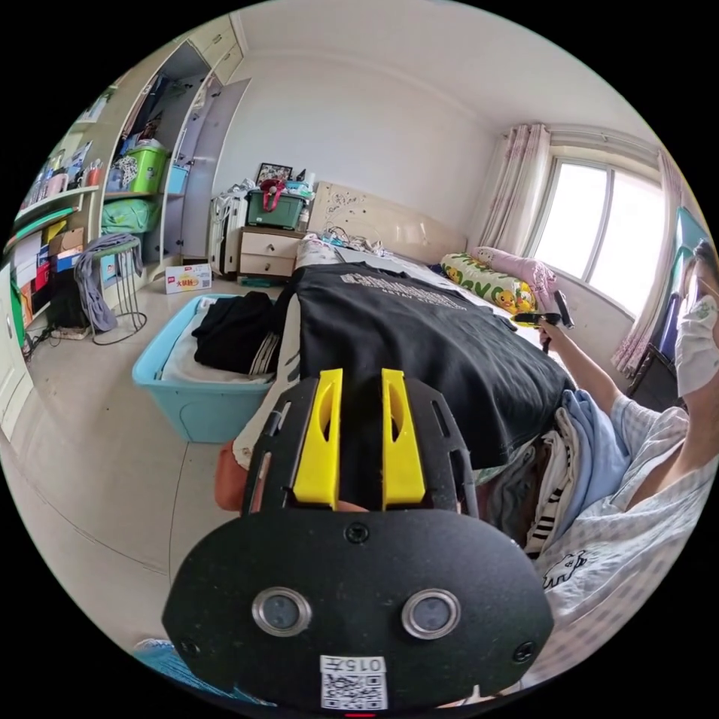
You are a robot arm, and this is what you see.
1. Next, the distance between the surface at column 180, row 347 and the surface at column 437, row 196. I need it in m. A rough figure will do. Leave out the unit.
3.5
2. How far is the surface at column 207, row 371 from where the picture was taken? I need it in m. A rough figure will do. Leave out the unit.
0.6
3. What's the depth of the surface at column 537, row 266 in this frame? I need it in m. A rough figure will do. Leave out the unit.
1.5
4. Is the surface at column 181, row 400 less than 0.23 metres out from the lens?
No
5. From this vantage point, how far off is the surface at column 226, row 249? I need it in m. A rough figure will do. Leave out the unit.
1.8
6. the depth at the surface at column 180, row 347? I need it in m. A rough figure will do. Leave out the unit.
0.6
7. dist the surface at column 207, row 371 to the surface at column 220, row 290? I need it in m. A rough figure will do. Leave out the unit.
1.7
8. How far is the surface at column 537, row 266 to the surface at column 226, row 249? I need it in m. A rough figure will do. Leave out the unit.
3.2
